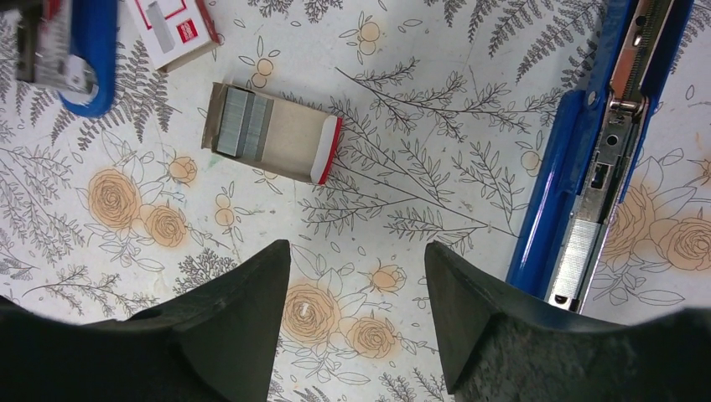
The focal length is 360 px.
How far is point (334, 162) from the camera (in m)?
0.202
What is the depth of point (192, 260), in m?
0.231
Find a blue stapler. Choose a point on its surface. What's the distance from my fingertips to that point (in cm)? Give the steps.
Where the fingertips would meet: pixel (357, 249), depth ≈ 14.9 cm
Blue stapler: pixel (603, 115), depth ≈ 14.8 cm
Ahead = object depth - fingertip depth = 14.8 - 14.9 = -0.1 cm
Right of the fingertips ≈ 10.1 cm
Down from the fingertips ≈ -5.5 cm
Total distance = sqrt(ahead^2 + right^2 + down^2) = sqrt((-0.1)^2 + 10.1^2 + (-5.5)^2) = 11.5 cm
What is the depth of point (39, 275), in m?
0.257
